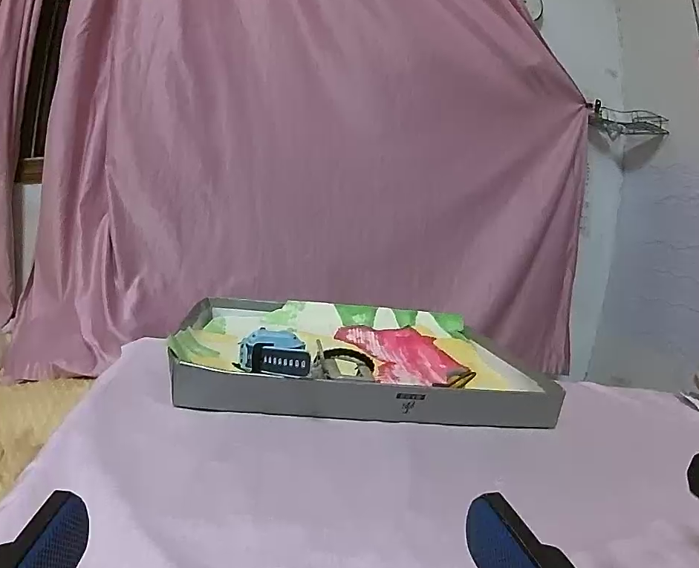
Checking point (x=367, y=528) against the blue watch at (x=273, y=357), the one with less depth is point (x=367, y=528).
Checking point (x=76, y=192) against the shallow grey tray at (x=363, y=405), the one with less depth is the shallow grey tray at (x=363, y=405).
Checking the dark strap at (x=345, y=364) against point (x=116, y=156), the one with less depth is the dark strap at (x=345, y=364).
The range from the camera to point (x=453, y=227) is 126.3 cm.
The depth of point (x=351, y=244) is 121.4 cm.
The range from the camera to point (x=364, y=278) is 122.7 cm.
The camera sees point (x=327, y=26) at a depth of 116.4 cm.
The dark strap at (x=345, y=364) and the blue watch at (x=273, y=357) are 6.2 cm apart.
